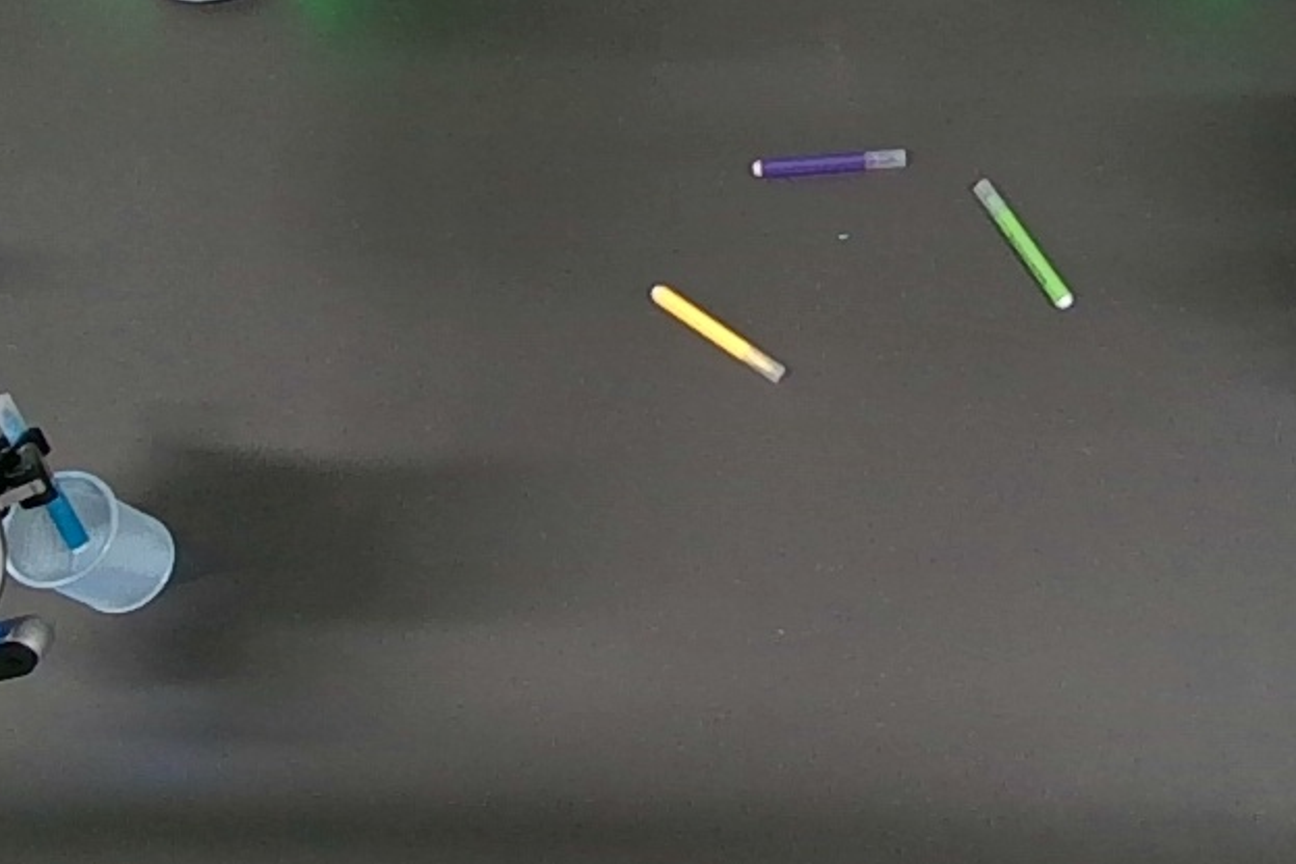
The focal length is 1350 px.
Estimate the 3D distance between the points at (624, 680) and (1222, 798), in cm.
44.7
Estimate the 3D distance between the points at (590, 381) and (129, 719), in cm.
43.8
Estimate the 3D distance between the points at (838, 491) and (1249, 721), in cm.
34.9
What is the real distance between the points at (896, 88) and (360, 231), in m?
0.487
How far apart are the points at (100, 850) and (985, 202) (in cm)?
86.1
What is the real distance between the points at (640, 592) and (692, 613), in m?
0.044
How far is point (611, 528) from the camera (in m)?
1.078
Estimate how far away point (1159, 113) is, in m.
1.182
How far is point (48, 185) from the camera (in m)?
1.209
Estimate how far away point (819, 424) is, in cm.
110.3
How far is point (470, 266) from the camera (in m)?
1.162
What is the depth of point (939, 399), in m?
1.104
